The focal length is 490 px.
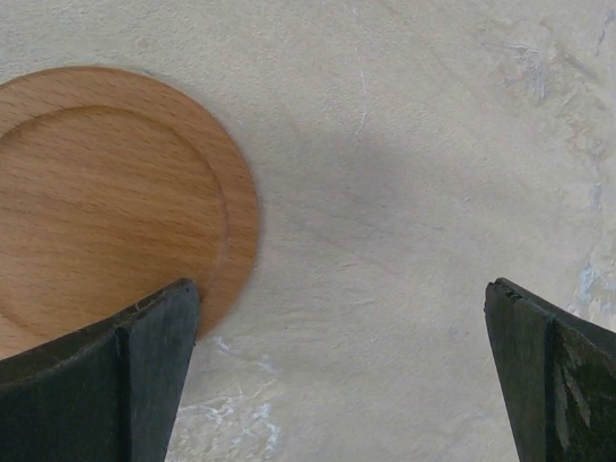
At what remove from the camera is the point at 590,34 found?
8.80 inches

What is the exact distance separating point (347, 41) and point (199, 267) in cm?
9.4

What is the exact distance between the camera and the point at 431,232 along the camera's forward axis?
20.0cm

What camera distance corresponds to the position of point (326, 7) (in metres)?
0.170

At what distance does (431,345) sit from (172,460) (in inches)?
4.32

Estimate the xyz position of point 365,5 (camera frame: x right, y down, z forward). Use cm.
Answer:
(2.1, -8.1, 17.6)

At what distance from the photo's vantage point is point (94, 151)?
0.470 feet

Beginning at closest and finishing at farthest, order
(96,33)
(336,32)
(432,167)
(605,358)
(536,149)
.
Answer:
(605,358) < (96,33) < (336,32) < (432,167) < (536,149)

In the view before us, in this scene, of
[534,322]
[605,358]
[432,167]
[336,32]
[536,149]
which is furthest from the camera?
[536,149]

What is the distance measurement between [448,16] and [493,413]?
17.9 cm

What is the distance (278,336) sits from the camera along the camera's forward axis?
0.178m

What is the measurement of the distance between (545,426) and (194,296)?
0.101 m

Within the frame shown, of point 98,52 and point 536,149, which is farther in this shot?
point 536,149

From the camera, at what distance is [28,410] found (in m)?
0.073

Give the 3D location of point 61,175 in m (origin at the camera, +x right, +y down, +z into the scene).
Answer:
(-0.068, -0.015, 0.141)

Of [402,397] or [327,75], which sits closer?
[327,75]

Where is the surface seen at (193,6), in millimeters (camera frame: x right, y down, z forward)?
(-35, -69, 154)

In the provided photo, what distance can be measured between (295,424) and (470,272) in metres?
0.097

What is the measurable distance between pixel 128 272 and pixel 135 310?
35mm

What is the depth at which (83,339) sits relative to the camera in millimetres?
100

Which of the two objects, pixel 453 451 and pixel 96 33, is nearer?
pixel 96 33

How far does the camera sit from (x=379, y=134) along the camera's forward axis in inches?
7.26

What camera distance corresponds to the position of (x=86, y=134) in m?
0.142
